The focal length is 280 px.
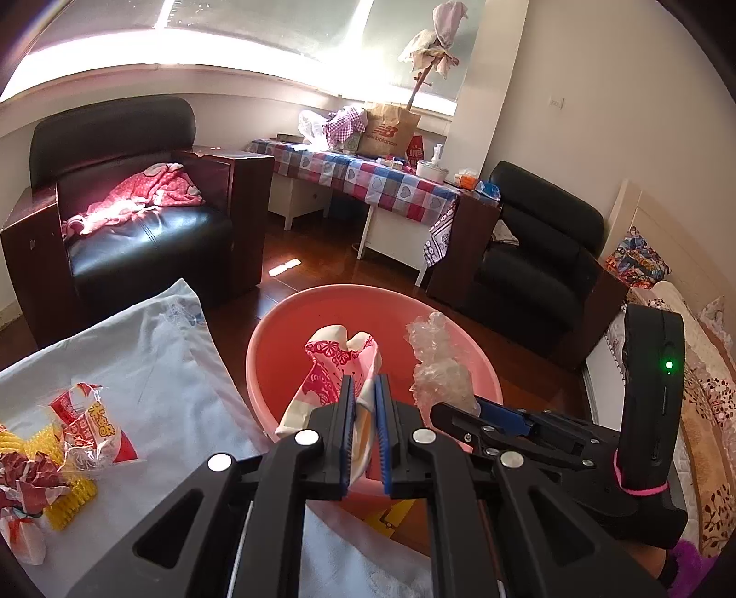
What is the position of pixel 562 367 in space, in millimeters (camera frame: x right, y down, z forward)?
(1014, 285, 1189)

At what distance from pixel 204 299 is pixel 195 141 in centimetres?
96.5

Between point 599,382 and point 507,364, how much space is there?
1.641 ft

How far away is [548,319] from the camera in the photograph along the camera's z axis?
113.4cm

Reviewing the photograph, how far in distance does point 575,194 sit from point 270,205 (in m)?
2.016

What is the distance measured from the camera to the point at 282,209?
163.9cm

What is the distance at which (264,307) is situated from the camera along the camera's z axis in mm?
1053

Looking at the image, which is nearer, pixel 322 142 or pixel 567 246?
pixel 567 246

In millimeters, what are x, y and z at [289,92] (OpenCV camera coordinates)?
(-508, -1451, 1401)

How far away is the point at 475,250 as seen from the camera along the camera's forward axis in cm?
116.2

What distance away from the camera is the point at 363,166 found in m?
1.269

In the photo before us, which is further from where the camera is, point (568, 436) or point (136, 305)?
point (136, 305)

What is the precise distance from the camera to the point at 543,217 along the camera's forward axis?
1352 millimetres

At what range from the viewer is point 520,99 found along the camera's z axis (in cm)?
124.6

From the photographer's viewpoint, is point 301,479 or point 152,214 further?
point 152,214

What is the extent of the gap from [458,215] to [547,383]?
863 mm

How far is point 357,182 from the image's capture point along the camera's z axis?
132.4cm
